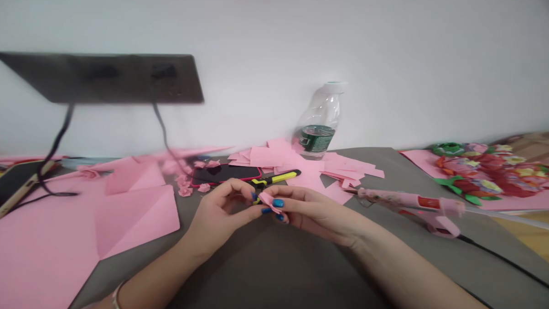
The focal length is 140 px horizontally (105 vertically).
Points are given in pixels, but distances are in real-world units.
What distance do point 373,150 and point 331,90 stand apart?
0.29 meters

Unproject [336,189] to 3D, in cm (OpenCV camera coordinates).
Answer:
(11.8, 9.2, 30.9)

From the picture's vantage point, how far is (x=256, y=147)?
0.35 m

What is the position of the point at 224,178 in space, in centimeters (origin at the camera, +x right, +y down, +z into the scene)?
(-11.8, 7.5, 31.8)

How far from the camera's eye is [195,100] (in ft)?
0.74

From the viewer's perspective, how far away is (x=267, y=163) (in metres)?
0.33

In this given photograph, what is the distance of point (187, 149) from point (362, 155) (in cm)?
44.3

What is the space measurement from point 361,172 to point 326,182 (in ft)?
0.26

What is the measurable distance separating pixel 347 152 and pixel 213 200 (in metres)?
0.38

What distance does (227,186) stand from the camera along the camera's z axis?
0.17 meters

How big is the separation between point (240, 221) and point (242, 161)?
0.20 meters

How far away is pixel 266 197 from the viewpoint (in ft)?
0.55

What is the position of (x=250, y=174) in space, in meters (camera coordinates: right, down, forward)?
(-0.057, 0.063, 0.323)

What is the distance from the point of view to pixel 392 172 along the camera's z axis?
0.38 m

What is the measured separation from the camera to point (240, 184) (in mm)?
178

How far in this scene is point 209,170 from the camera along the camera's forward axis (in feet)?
1.03

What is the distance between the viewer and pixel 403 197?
9.47 inches
